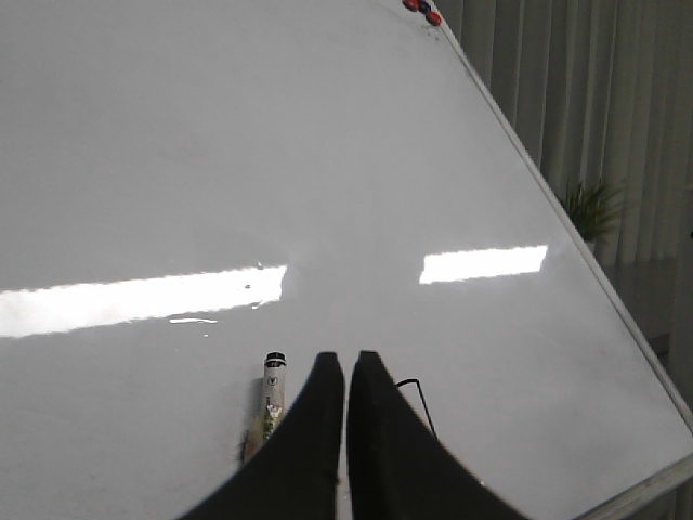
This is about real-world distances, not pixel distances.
| the spot at pixel (197, 319) → the spot at pixel (269, 101) length | 27 cm |
| depth to the spot at pixel (420, 101) | 71 cm |
| depth at the spot at pixel (197, 319) | 40 cm |
| distance from camera to the spot at pixel (599, 311) | 63 cm |
| the spot at pixel (141, 338) distance from lens | 37 cm |
| the spot at pixel (97, 22) observed depth | 51 cm |
